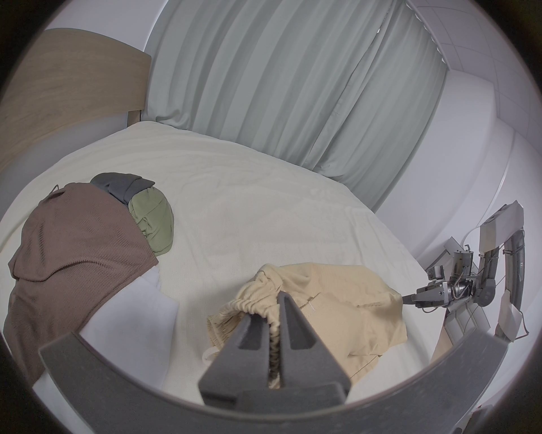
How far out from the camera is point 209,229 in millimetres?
299

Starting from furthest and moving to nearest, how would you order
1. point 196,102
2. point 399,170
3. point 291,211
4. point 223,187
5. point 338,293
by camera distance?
point 399,170
point 196,102
point 291,211
point 223,187
point 338,293

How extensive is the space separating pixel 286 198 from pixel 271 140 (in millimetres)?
768

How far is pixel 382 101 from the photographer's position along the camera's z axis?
92.8 cm

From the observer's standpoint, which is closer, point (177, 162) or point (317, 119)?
point (177, 162)

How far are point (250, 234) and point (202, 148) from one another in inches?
23.55

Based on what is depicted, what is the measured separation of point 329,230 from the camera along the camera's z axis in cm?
50.7

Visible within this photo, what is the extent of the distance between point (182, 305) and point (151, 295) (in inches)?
1.77

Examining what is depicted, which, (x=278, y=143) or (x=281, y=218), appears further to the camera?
(x=278, y=143)

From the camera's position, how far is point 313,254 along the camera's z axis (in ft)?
1.21

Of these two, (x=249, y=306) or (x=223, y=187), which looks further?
(x=223, y=187)

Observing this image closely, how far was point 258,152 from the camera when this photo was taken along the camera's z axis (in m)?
1.06

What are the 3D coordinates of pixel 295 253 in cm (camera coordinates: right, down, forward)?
(5.8, 8.6, 34.6)

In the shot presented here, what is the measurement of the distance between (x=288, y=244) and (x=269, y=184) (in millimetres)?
337

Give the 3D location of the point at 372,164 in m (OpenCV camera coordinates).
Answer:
(1.129, -0.593, 1.372)

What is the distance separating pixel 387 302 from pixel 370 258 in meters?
0.26

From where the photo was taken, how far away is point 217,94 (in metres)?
0.80

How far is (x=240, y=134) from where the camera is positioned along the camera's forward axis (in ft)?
3.38

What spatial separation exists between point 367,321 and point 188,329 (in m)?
0.31

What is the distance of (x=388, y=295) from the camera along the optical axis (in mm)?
238

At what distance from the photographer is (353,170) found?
4.596ft

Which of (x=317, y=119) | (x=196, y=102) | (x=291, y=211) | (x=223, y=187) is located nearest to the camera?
(x=223, y=187)

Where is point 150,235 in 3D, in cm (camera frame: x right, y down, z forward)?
(-20.0, 3.0, 19.8)
